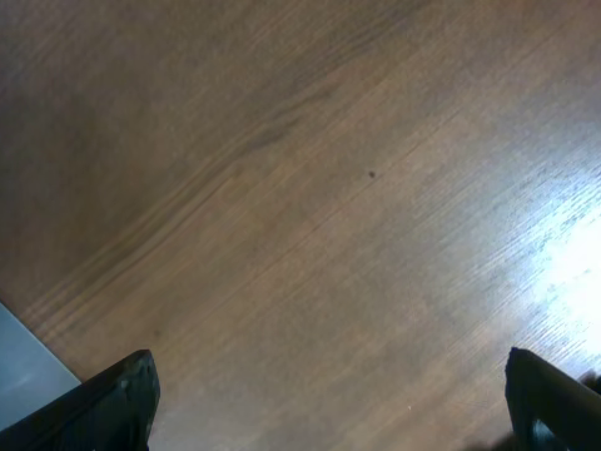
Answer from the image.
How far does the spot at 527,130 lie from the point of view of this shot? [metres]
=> I'd estimate 0.301 m.
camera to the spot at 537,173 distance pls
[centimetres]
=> 30.3 cm from the camera.
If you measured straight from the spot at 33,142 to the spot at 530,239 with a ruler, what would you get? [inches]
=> Approximately 16.1 in.
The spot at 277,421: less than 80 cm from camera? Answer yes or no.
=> yes
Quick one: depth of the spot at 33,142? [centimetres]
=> Depth: 34.3 cm.
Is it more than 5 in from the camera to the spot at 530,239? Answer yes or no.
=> yes
